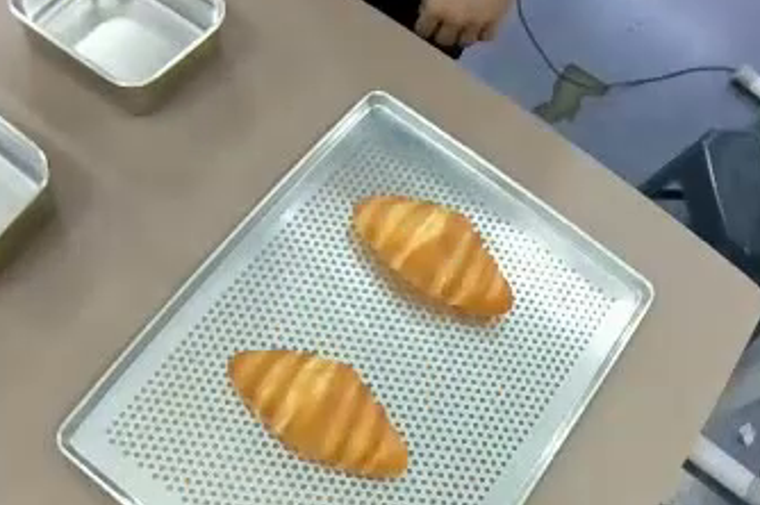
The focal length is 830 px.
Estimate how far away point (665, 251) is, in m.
0.71
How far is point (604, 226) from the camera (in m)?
0.71
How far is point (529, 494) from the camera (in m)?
0.61
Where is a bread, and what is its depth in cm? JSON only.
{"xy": [312, 401], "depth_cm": 57.0}
